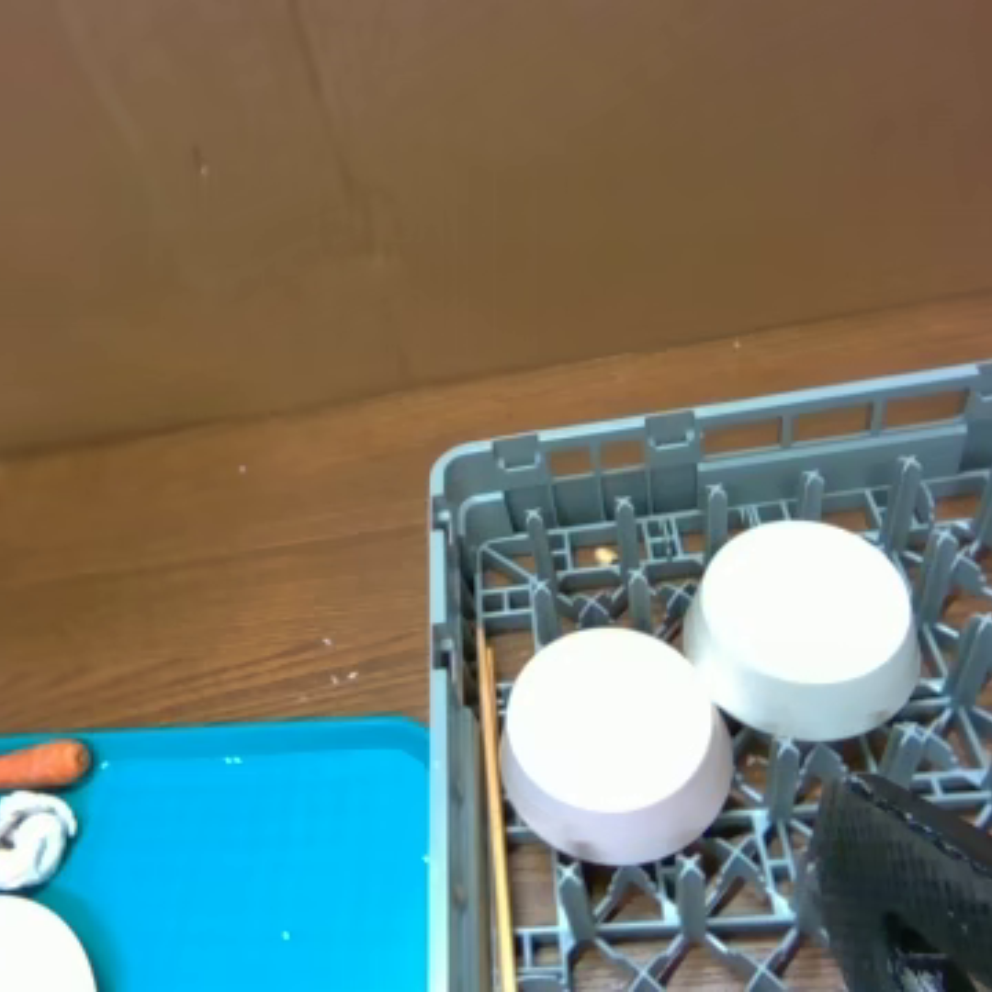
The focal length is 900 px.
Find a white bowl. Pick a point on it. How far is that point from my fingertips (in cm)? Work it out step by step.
Where the fingertips would meet: pixel (392, 821), depth: about 9.5 cm
White bowl: pixel (613, 742), depth: about 42.3 cm
Ahead = object depth - fingertip depth = 42.3 - 9.5 = 32.8 cm
Right of the fingertips: about 10.4 cm
Down from the fingertips: about 8.4 cm
Straight-line distance = sqrt(ahead^2 + right^2 + down^2) = sqrt(32.8^2 + 10.4^2 + 8.4^2) = 35.4 cm
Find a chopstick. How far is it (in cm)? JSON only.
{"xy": [486, 651], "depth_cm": 56.1}
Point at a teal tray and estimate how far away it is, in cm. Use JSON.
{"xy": [241, 883], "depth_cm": 52.1}
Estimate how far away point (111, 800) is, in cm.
58.1
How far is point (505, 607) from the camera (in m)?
0.591
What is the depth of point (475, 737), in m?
0.497
